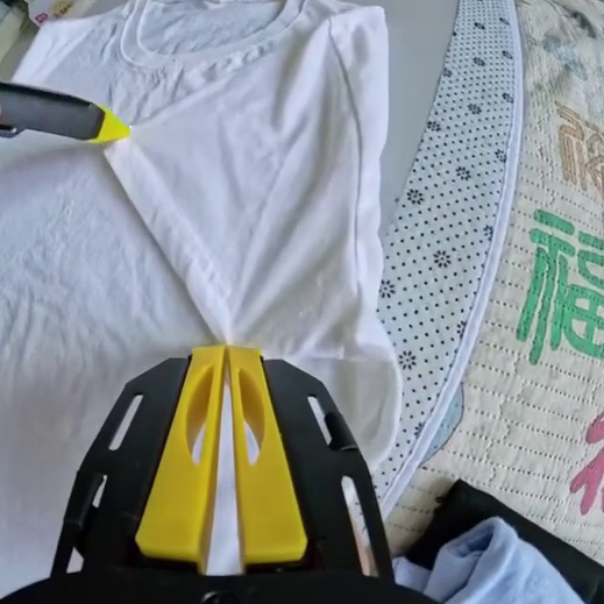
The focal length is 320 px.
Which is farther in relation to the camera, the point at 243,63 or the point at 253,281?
the point at 243,63

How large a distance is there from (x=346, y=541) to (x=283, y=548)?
0.01m

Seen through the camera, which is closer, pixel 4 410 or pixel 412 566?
pixel 412 566

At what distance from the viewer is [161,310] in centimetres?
20.1

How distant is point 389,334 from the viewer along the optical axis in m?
0.20

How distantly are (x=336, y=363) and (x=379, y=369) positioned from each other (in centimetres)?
2.5

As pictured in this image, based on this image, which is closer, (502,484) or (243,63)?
(502,484)

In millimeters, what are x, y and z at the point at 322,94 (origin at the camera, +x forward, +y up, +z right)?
(215, 148, 21)

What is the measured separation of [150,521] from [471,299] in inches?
8.22

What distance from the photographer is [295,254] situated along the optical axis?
192 millimetres

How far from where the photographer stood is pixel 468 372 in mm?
197

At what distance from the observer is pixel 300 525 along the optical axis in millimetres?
57

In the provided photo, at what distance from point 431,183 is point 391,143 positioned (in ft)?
0.12

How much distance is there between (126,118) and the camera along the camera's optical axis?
0.779 ft

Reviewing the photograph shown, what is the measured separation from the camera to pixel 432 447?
0.619ft

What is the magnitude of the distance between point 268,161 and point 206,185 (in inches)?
1.76

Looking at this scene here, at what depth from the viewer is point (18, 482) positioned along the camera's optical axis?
0.588ft

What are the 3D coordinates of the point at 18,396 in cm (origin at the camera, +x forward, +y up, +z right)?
(19.5, -7.2, -23.5)

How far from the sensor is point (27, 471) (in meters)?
0.18

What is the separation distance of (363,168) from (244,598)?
0.675 feet

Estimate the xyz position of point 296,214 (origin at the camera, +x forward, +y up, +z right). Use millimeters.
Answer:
(199, 53, -2)
